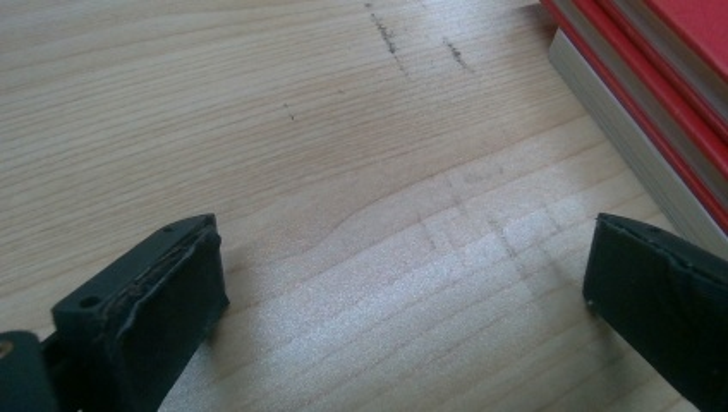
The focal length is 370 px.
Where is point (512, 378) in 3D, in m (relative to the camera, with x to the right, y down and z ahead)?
(0.035, 0.041, 0.088)

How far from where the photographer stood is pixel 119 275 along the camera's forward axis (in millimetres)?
61

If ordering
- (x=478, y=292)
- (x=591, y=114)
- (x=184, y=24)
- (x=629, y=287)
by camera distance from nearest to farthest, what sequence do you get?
(x=629, y=287) → (x=478, y=292) → (x=591, y=114) → (x=184, y=24)

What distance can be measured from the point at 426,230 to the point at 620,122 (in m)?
0.07

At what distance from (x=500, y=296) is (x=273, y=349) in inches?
2.32

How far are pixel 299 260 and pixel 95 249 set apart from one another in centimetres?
5.7

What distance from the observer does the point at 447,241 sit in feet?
0.34

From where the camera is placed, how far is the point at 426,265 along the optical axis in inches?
3.94

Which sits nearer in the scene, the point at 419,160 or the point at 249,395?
the point at 249,395

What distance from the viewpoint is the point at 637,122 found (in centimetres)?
10.5

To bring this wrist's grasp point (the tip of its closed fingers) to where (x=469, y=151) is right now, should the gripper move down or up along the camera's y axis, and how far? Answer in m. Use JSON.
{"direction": "up", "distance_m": 0.024}

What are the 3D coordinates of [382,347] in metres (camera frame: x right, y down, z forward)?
(0.004, 0.035, 0.091)

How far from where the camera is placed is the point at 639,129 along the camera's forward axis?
4.17 inches

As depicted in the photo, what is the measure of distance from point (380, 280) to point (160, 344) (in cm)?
5.3

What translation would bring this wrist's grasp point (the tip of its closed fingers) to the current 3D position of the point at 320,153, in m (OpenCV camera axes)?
(-0.023, -0.024, 0.003)

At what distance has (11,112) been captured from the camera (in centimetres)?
12.5

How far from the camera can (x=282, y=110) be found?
4.88 inches

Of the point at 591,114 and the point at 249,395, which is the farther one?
the point at 591,114

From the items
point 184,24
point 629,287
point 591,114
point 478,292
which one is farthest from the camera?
point 184,24

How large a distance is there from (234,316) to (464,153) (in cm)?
8.1

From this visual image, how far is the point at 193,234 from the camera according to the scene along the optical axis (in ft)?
0.25

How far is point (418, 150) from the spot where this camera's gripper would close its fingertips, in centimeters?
2.6

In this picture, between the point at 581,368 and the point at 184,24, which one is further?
the point at 184,24

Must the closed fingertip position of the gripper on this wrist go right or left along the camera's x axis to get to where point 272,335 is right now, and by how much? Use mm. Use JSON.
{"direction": "left", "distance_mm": 33}

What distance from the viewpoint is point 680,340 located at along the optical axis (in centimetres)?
6.3

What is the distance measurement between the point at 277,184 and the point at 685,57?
112 millimetres

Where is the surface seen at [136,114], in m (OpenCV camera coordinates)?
(-0.076, -0.031, 0.124)
